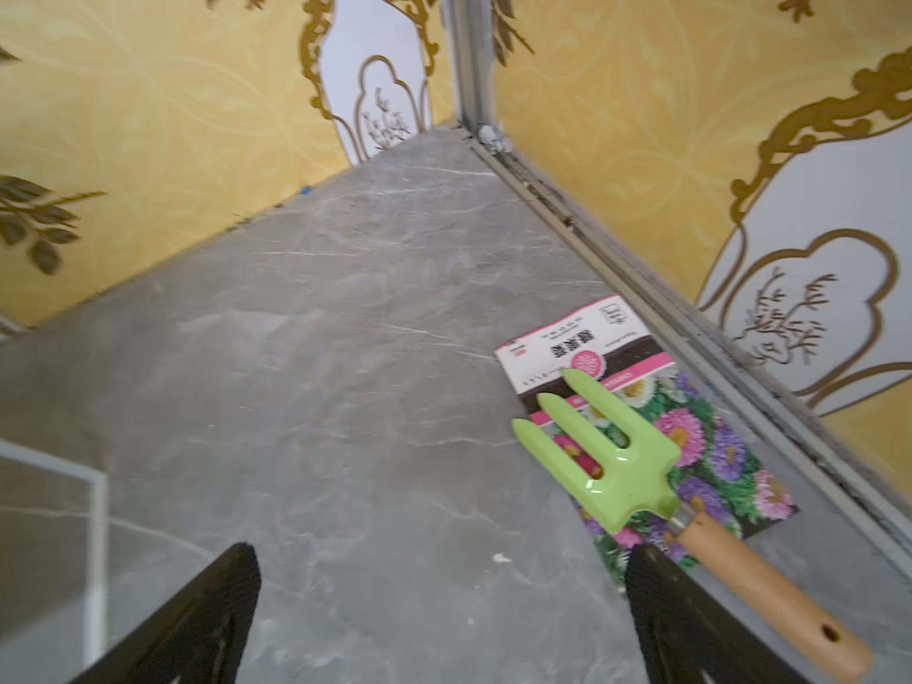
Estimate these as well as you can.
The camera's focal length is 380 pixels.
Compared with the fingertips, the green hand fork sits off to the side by 12.6 cm right.
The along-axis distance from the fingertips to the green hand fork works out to 12.1 cm.
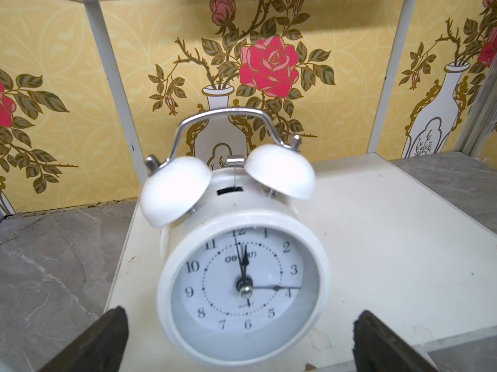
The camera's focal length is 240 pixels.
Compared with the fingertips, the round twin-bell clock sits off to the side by 0.4 cm right.
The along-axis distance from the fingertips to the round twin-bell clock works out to 1.0 cm.
